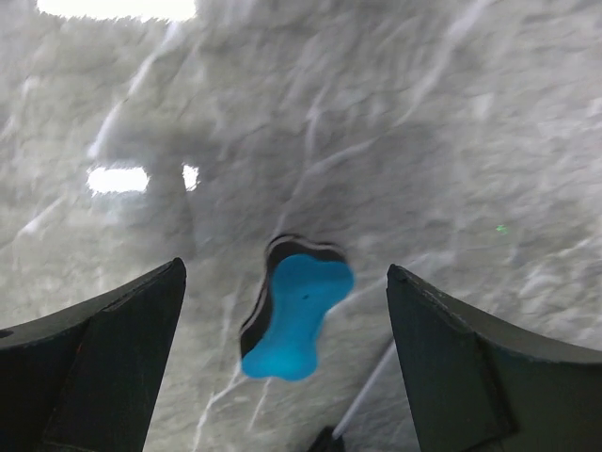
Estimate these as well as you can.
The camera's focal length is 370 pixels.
Relative to the camera, the spot at column 399, row 37 sits at a depth of 0.133 meters.
The spot at column 155, row 149 appears at a camera distance of 0.140 meters.
For the spot at column 115, row 317 versus the spot at column 574, row 40, closer to the camera is the spot at column 115, row 317.
Relative to the camera, the spot at column 189, row 366 sits at a depth of 0.197 meters.
Judging by eye, the spot at column 55, row 72 is 0.123 meters from the camera.
The actual distance between the spot at column 399, row 37 and the spot at column 189, row 366 is close to 0.184 meters.
The real-world distance between the spot at column 55, row 72 and the spot at column 271, row 186 is approximately 0.085 meters.
From where the picture was taken, the spot at column 271, row 186 is about 0.154 meters away.
